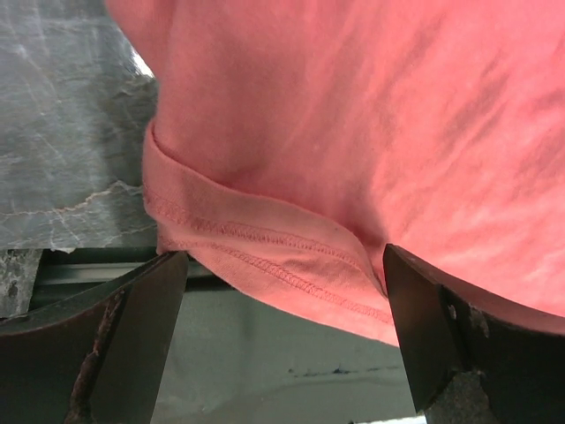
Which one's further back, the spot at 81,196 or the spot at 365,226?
spot at 365,226
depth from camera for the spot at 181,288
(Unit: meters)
0.143
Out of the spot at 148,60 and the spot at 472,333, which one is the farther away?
spot at 148,60
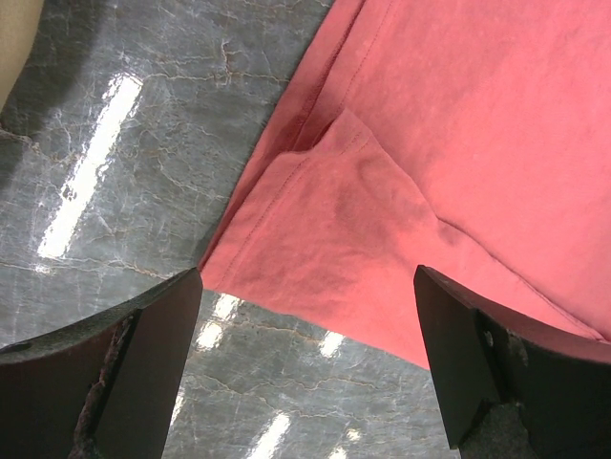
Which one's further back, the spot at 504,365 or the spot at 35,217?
spot at 35,217
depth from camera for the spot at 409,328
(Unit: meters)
0.292
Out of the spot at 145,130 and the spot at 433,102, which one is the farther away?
spot at 433,102
